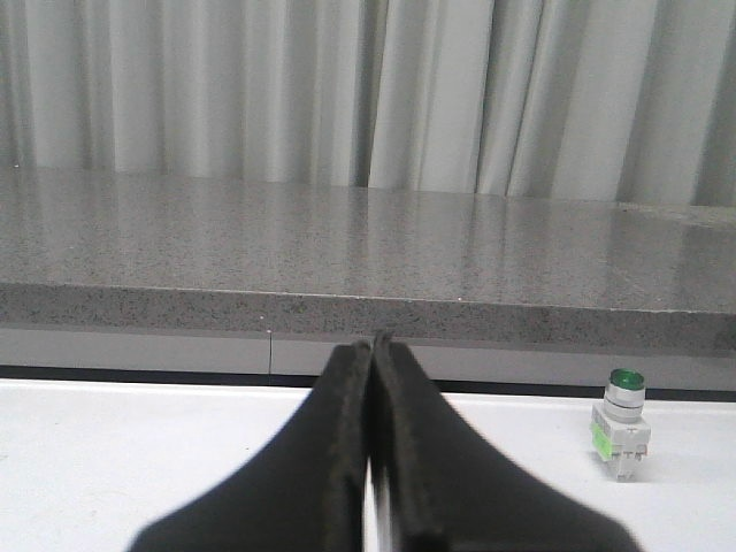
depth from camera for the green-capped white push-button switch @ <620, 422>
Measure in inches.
17.1 inches
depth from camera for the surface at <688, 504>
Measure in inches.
16.4 inches
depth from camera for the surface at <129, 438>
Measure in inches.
17.8 inches
